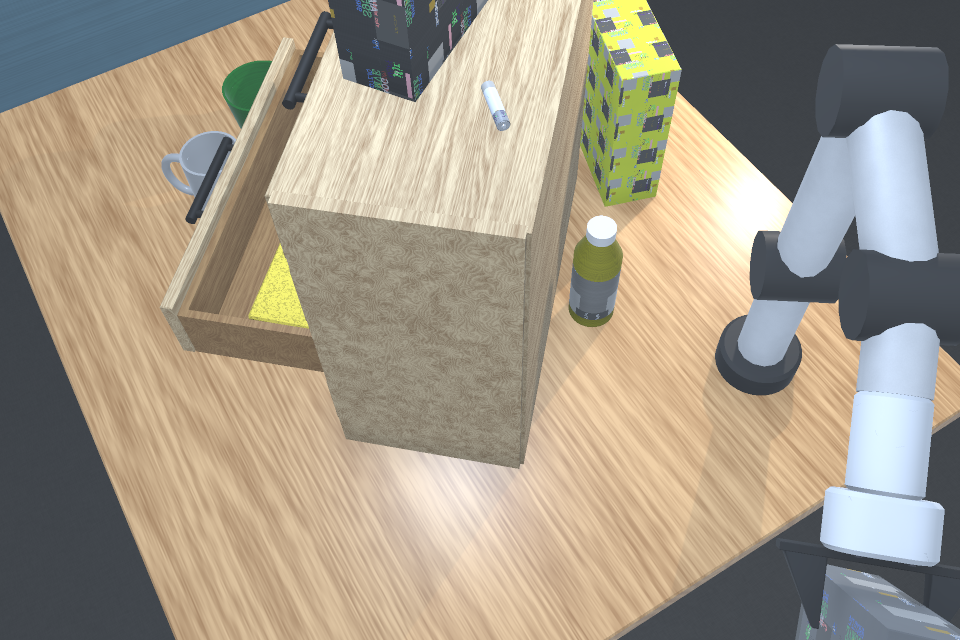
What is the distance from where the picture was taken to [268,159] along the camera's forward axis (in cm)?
100.8

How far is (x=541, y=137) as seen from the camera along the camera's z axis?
687mm

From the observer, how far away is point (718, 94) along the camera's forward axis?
254.7 cm

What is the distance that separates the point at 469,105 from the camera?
0.707 m

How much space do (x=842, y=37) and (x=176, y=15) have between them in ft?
6.503

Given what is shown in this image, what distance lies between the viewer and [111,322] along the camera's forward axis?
1.065 meters

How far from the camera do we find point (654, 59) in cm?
98.4

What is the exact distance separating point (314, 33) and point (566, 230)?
401mm

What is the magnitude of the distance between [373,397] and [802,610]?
41.7 cm

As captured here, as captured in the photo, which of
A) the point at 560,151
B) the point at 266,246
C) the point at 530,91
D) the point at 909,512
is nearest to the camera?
the point at 909,512

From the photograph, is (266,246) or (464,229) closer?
(464,229)

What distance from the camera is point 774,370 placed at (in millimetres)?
970

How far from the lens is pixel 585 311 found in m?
1.022

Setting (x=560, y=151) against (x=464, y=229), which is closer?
(x=464, y=229)

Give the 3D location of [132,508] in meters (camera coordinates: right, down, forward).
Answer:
(-0.350, 0.190, 0.942)

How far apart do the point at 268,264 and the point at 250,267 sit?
19 millimetres

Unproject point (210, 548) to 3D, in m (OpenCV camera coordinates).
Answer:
(-0.264, 0.224, 0.917)
